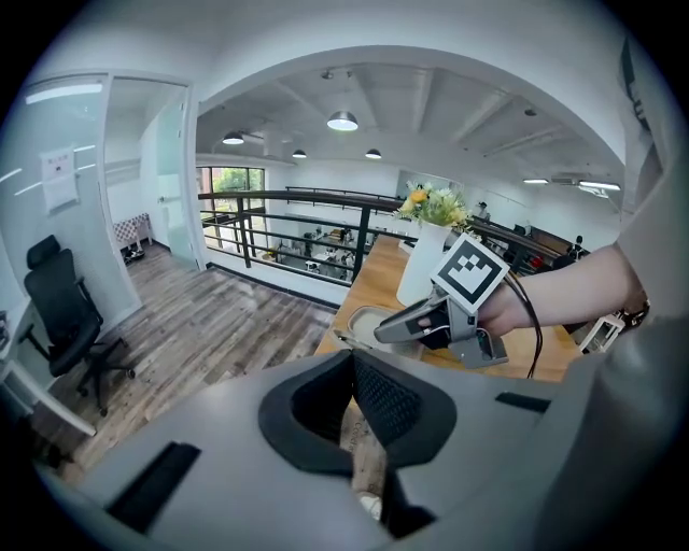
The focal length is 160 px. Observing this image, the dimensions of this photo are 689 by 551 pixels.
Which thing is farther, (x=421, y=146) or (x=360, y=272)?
(x=421, y=146)

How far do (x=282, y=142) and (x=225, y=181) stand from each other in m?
2.481

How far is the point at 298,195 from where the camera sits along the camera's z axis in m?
1.285

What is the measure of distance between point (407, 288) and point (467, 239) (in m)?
0.289

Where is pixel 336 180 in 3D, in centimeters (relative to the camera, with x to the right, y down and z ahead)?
(-50.2, -427.1, 675.1)

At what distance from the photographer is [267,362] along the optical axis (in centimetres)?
98.4

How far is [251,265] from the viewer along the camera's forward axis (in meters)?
1.869

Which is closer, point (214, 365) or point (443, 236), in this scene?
point (443, 236)

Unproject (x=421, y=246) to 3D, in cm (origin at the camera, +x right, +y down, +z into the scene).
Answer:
(19.0, -7.1, 39.5)

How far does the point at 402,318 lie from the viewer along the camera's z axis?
8.67 inches

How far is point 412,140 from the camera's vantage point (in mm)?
5123

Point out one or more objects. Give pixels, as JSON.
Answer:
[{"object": "case", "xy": [365, 322]}]

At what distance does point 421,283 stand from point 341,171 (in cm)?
765.8

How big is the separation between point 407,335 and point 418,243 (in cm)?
27.5

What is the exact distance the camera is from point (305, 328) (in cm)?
130.8

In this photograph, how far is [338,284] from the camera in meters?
1.648

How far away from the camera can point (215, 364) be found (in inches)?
33.84

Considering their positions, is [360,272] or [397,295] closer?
[397,295]
